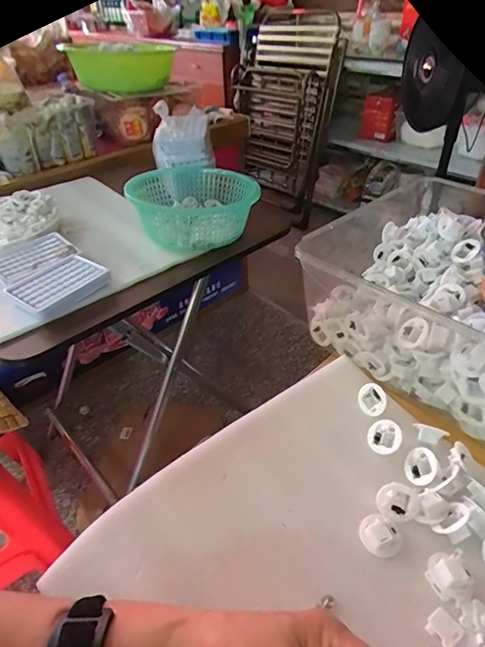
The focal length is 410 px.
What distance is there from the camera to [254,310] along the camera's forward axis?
5.759ft

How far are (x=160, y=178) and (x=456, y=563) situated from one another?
769 mm

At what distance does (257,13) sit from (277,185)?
931 mm

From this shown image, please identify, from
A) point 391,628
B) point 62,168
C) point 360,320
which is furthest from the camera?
point 62,168

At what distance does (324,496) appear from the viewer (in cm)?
37.0

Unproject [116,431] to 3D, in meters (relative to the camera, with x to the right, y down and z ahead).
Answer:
(-0.400, 0.344, 1.303)

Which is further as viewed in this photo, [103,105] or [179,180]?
[103,105]

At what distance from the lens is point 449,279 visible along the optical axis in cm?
46.4

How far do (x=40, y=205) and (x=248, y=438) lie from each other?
67.0cm

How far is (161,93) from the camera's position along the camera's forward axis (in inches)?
49.60

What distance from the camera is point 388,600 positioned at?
303mm

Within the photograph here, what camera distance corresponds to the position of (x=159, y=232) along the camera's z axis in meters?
0.744

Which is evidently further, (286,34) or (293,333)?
(286,34)

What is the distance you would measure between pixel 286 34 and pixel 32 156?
193.6cm

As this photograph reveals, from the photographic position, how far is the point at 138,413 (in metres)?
1.329

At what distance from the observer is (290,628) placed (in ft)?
0.787

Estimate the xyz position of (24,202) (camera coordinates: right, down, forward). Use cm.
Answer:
(-43.6, -24.2, 81.8)

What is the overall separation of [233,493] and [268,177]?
7.453 feet

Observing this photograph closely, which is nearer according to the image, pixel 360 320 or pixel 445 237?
pixel 360 320

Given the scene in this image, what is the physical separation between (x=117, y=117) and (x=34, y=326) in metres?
0.879

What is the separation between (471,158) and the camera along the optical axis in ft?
5.417

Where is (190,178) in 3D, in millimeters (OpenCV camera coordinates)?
(-110, -305, 860)

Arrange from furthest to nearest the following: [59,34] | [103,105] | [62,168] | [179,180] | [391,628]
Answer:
[59,34]
[103,105]
[62,168]
[179,180]
[391,628]
